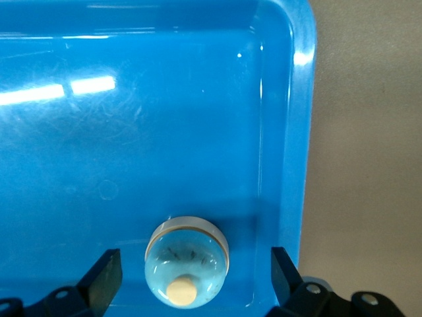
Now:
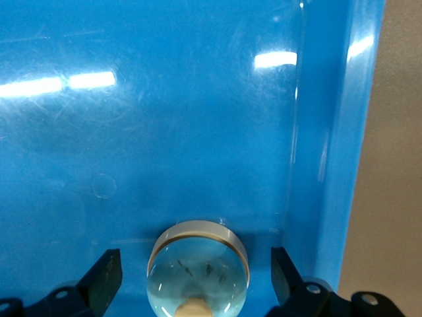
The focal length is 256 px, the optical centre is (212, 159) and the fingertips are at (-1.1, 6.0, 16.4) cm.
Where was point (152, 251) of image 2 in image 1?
[149, 242]
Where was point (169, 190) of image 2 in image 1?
[161, 191]
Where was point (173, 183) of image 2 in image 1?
[165, 185]
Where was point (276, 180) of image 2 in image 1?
[248, 177]
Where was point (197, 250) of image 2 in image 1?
[184, 240]
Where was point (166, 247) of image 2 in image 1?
[160, 238]
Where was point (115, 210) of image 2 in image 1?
[117, 210]
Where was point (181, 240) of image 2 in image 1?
[171, 232]
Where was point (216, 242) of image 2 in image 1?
[199, 233]
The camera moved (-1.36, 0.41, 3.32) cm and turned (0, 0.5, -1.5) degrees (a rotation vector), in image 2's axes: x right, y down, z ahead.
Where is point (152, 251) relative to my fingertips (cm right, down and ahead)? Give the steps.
In image 1: (149, 242)
Lens distortion: small
Without the rotation = (149, 242) rotated by (0, -0.5, 1.5) degrees = (144, 240)
Shift in y = 240 - 251 = -11 px
Pixels from centre = 240 - 159 = 81 px
Depth = (focal length * move down - pixels from centre * move ahead) / shift = (256 * 0.41 - 81 * 3.32) / (-11) = (104.96 - 268.92) / (-11) = -163.96 / (-11) = 14.9 cm
Right of the camera = (x - centre x) * depth / focal length = (152 - 212) * 14.9 / 256 = -3.5 cm
Down from the camera = (y - centre y) * depth / focal length = (251 - 159) * 14.9 / 256 = 5.4 cm
From the fingertips = (right, down, depth) - fingertips = (-3.5, 5.4, 14.9) - (-1.1, 6.0, 16.4) = (-2.4, -0.6, -1.5) cm
Would the fingertips close on that exact spot? maybe
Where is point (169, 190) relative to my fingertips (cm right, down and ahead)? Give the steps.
In image 1: (161, 191)
Lens distortion: small
Without the rotation = (161, 191) rotated by (0, -0.5, 1.5) degrees = (158, 190)
Shift in x = 158 - 169 = -11 px
Pixels from centre = 158 - 212 = -54 px
Depth = (focal length * move right - pixels from centre * move ahead) / shift = (256 * (-1.36) - (-54) * 3.32) / (-11) = (-348.16 - (-179.28)) / (-11) = -168.88 / (-11) = 15.4 cm
Right of the camera = (x - centre x) * depth / focal length = (169 - 212) * 15.4 / 256 = -2.6 cm
Down from the camera = (y - centre y) * depth / focal length = (190 - 159) * 15.4 / 256 = 1.9 cm
From the fingertips = (right, down, depth) - fingertips = (-2.6, 1.9, 15.4) - (-1.1, 6.0, 16.4) = (-1.5, -4.1, -1.0) cm
Would the fingertips close on that exact spot? no
